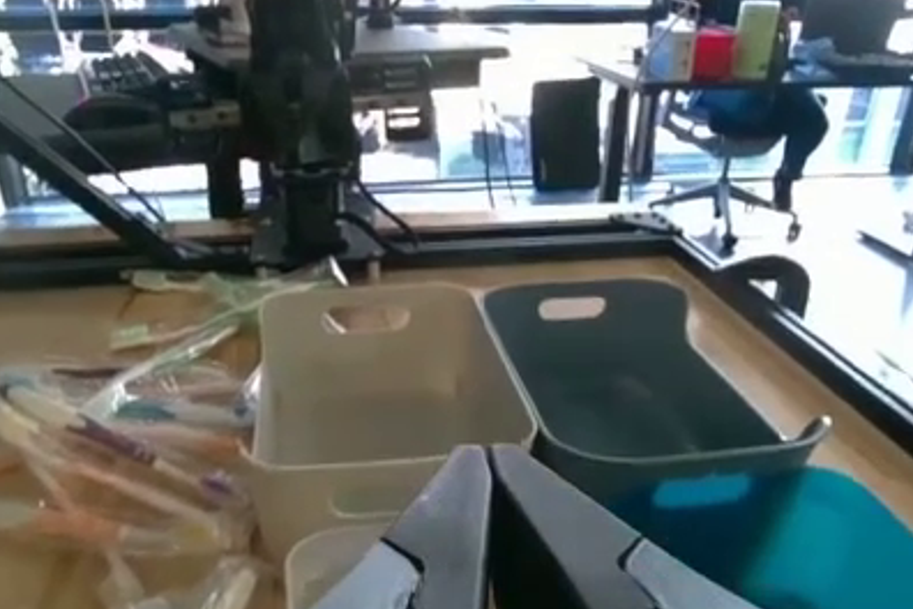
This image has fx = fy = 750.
to point at the teal bin seen at [791, 538] how must the gripper move in left right and up down
0.163 meters right and 0.155 meters down, then it's aligned.

what's the forward distance to the teal bin seen at [791, 538] from the fingertips along the approach axis
0.202 meters from the fingertips.

